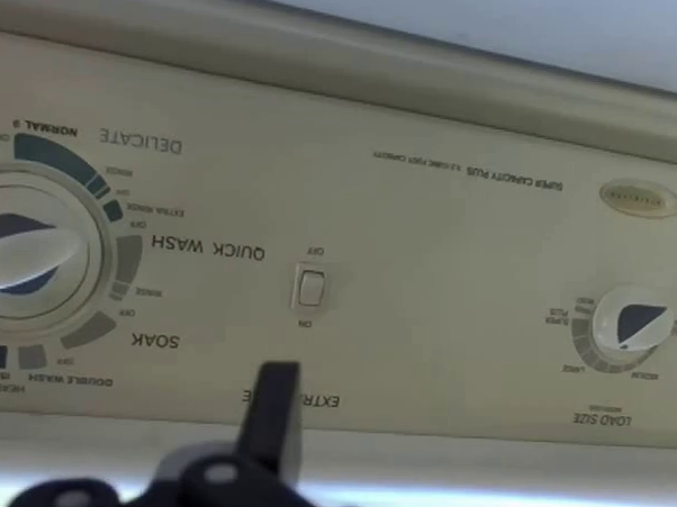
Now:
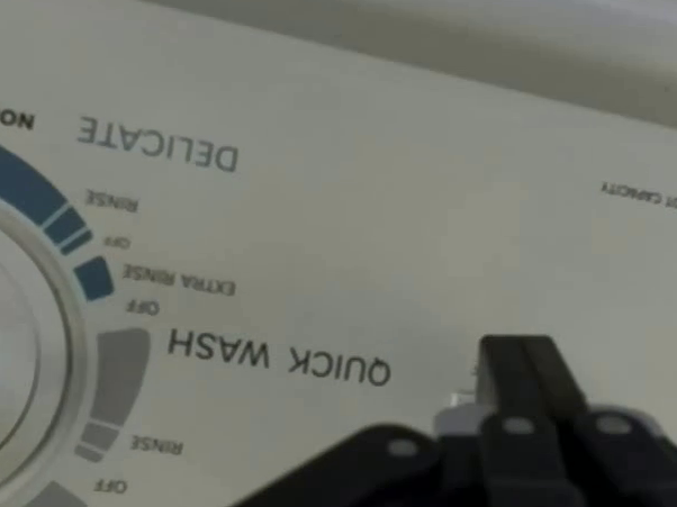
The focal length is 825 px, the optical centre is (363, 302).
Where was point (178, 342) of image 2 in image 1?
[156, 241]
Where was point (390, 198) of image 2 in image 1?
[261, 164]
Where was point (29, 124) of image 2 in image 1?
[75, 133]
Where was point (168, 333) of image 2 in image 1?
[151, 237]
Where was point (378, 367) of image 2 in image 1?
[258, 250]
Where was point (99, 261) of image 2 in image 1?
[114, 202]
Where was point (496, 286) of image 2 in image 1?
[318, 207]
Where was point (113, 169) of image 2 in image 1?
[118, 155]
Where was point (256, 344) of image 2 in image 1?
[196, 241]
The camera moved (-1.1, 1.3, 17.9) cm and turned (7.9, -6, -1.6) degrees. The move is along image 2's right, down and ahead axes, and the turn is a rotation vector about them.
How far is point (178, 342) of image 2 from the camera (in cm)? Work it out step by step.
Same point in image 1: (156, 241)
Lens distortion: small
Corrected for the turn = (156, 241) rotated by (-7.9, 6, 1.6) degrees = (246, 351)
Disparity in x = 246 - 178 = 68 px
Pixels from centre = 246 - 363 = -117 px
Depth = (focal length × move right - pixels from centre × move ahead) / disparity = (825 × (-1.1) - (-117) × 17.9) / 68 = (-907.5 - (-2094.3)) / 68 = 1186.8 / 68 = 17.5 cm
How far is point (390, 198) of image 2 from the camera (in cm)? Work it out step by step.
Same point in image 1: (261, 164)
Lens distortion: small
Corrected for the turn = (261, 164) rotated by (-7.9, 6, 1.6) degrees = (351, 278)
Disparity in y = 278 - 198 = 80 px
Pixels from centre = 278 - 302 = -24 px
Depth = (focal length × move down - pixels from centre × move ahead) / disparity = (825 × 1.3 - (-24) × 17.9) / 80 = (1072.5 - (-429.6)) / 80 = 1502.1 / 80 = 18.8 cm
